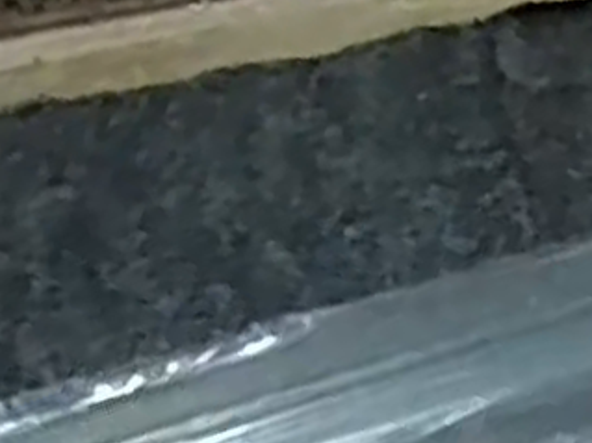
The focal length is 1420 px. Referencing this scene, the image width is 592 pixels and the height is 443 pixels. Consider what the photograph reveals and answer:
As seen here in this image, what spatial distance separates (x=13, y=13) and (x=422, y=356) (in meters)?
0.17

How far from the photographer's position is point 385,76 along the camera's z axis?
400mm

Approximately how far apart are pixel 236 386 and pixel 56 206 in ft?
0.30

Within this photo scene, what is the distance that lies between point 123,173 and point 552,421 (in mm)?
139

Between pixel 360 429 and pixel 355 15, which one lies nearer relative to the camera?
pixel 360 429

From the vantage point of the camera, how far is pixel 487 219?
0.37 metres

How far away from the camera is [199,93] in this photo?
15.98 inches

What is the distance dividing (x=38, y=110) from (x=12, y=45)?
0.118 feet

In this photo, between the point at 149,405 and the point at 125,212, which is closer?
the point at 149,405

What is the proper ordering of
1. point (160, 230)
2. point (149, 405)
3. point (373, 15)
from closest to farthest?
1. point (149, 405)
2. point (160, 230)
3. point (373, 15)

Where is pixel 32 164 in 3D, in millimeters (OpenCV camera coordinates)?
(-73, -16, 396)

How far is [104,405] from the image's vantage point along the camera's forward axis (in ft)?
1.05

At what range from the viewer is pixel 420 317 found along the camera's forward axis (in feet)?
1.11

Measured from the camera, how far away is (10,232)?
386 millimetres

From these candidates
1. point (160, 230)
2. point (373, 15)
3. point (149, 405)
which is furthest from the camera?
point (373, 15)

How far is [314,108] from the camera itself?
39.8cm

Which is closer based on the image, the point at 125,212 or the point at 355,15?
the point at 125,212

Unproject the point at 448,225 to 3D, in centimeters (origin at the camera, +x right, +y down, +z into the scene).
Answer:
(4.0, 0.1, 37.0)

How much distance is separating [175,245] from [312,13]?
0.306ft

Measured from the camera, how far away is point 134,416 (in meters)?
0.32

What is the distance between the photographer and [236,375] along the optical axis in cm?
32.8

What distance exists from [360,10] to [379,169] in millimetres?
65

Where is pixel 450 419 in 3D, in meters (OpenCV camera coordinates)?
(0.036, 0.046, 0.327)
